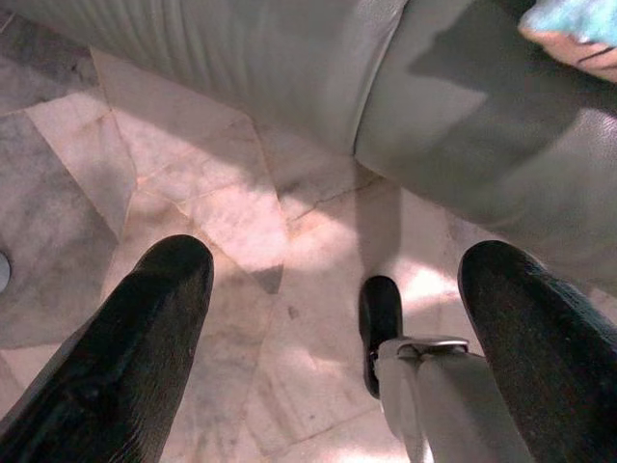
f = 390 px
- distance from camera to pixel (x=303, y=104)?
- 10.2 inches
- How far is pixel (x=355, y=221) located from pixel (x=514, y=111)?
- 17.4 inches
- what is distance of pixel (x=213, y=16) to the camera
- 9.6 inches
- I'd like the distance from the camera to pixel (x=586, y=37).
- 6.5 inches
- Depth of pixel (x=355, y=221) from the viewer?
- 26.0 inches
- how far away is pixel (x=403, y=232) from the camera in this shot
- 25.6 inches
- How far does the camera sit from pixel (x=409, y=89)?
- 9.4 inches
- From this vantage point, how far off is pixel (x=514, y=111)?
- 8.8 inches
